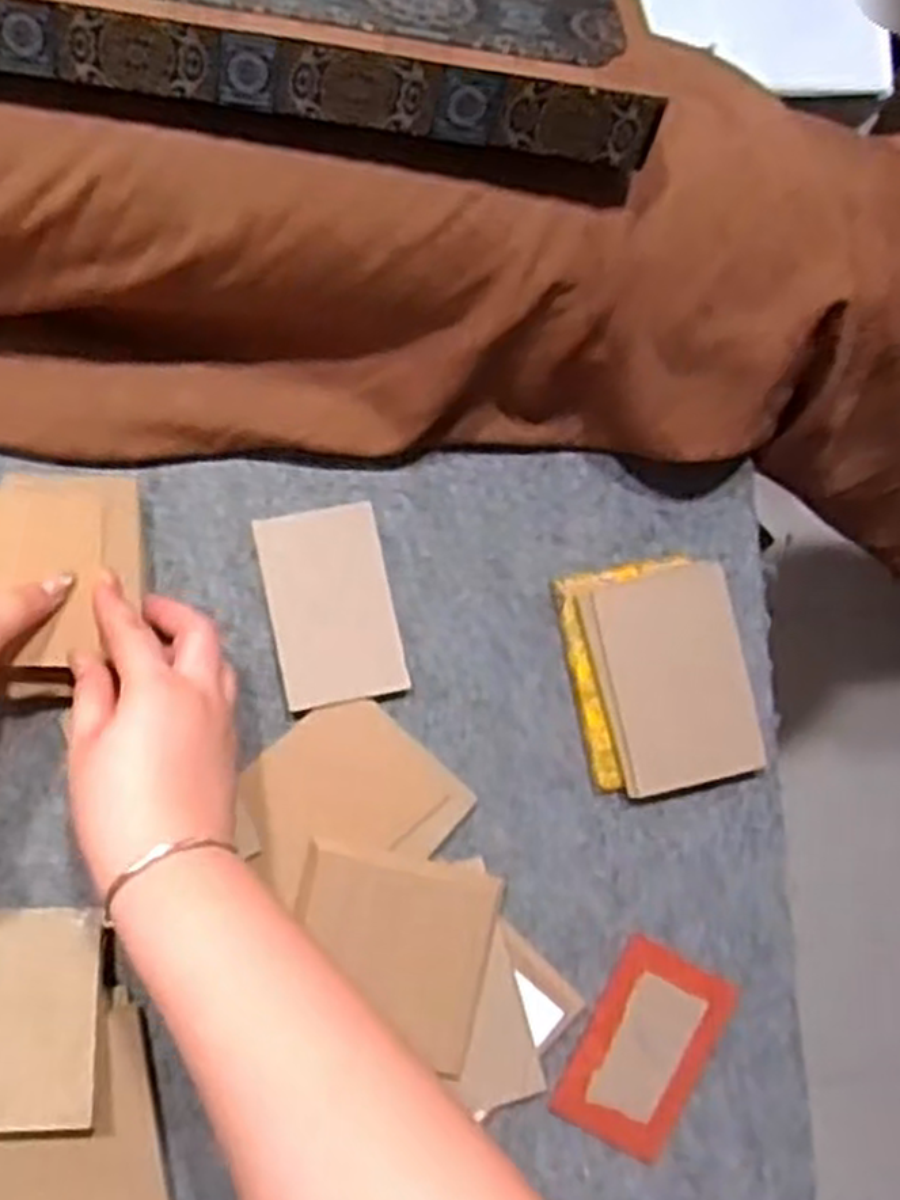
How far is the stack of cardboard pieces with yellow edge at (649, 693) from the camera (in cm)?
62.1
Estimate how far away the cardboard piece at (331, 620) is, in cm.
61.2
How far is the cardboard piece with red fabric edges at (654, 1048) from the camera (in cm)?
62.0
